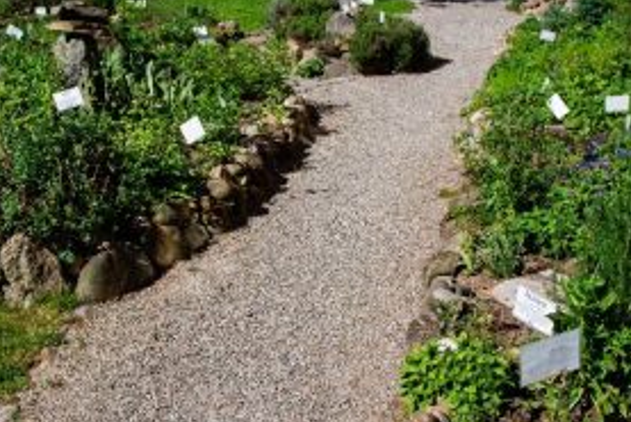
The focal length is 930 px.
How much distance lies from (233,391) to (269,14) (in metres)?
10.9

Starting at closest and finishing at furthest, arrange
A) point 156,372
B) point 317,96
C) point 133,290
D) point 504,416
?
1. point 504,416
2. point 156,372
3. point 133,290
4. point 317,96

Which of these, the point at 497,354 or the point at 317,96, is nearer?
the point at 497,354

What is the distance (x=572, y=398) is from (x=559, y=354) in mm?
466

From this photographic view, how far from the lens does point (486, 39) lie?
15170mm

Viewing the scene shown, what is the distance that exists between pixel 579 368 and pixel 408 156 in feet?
16.8

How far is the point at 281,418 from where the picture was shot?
4702 millimetres

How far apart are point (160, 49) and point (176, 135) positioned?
9.05ft

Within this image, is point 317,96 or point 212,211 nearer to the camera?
point 212,211

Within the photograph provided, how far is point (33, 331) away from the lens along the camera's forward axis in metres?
5.49

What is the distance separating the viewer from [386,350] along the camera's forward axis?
17.6ft

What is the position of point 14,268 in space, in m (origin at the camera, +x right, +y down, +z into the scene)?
(-1.90, 0.36, 5.83)

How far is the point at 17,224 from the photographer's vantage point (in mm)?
6012

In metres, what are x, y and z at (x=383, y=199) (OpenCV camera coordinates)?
(0.57, -0.10, 7.89)

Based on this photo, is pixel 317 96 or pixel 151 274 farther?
pixel 317 96

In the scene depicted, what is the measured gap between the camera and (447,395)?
439 cm

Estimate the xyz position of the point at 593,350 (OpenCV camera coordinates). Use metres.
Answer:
(1.22, 0.61, 4.20)

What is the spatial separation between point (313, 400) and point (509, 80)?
5.79 meters

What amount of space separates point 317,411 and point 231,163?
3268mm

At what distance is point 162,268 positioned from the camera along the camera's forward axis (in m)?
6.47

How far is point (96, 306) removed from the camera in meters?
5.89

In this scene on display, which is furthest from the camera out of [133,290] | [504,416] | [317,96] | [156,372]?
[317,96]

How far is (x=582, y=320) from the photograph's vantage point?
13.8 feet
